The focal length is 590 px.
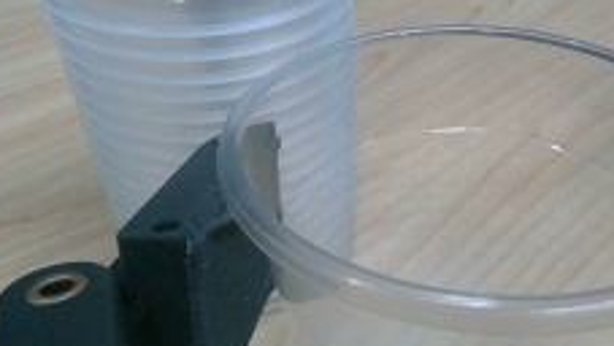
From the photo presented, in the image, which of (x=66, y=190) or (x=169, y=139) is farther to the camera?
(x=66, y=190)

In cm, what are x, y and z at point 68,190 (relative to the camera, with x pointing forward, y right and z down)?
(22.6, -8.2, 0.6)

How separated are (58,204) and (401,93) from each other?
0.476ft

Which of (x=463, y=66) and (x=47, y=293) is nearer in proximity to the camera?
(x=47, y=293)

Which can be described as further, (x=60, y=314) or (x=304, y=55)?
(x=304, y=55)

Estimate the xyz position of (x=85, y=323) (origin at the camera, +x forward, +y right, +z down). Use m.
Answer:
(0.068, -0.023, 0.016)

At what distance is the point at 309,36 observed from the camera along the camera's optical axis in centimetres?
11.5

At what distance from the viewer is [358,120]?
0.124 m

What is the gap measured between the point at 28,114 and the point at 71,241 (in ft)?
0.278

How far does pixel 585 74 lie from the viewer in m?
0.106

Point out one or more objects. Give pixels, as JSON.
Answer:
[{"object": "single clear cup", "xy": [488, 271]}]

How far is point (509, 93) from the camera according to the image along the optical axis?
12.0 centimetres

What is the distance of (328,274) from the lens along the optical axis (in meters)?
0.064

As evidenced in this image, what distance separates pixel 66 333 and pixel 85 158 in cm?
18.4

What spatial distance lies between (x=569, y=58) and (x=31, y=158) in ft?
0.669

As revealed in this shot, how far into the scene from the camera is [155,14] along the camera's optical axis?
0.376 feet

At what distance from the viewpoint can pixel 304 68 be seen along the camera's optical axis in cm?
10.8

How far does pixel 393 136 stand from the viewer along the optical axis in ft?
0.427
